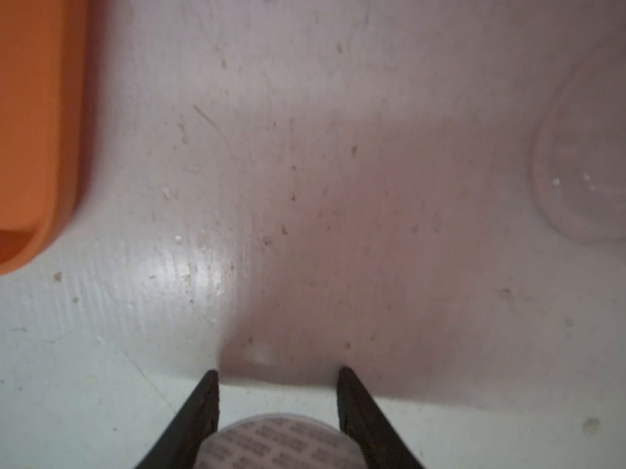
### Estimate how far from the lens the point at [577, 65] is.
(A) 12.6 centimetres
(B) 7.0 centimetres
(B)

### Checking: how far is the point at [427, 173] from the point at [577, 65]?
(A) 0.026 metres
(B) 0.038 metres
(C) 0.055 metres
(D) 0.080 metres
(B)

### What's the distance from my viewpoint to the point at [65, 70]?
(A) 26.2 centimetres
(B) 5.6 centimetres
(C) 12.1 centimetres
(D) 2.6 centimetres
(B)

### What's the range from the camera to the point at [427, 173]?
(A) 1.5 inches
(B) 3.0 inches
(B)

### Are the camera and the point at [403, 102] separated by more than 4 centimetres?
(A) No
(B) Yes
(B)

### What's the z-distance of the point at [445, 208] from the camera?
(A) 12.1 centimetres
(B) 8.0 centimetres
(B)

